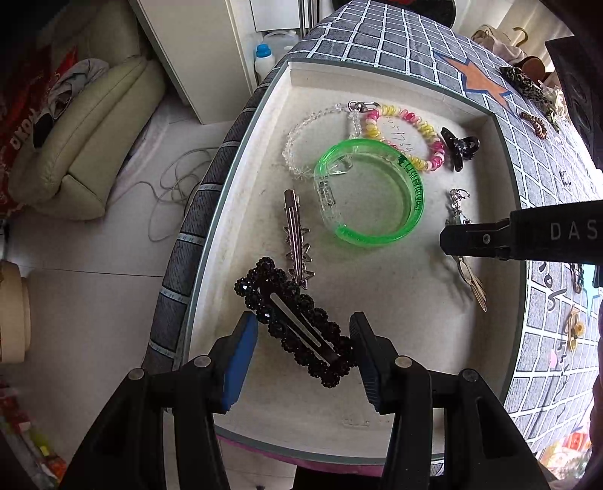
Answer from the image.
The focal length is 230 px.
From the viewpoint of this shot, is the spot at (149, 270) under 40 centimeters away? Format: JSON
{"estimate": false}

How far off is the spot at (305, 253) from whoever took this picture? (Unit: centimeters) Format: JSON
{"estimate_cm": 14.8}

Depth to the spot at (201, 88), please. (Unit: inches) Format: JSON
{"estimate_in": 25.5}

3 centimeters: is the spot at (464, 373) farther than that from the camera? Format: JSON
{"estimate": true}

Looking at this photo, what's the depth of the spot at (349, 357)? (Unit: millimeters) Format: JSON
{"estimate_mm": 112}

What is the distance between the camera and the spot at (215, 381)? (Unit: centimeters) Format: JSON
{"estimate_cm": 6.8}

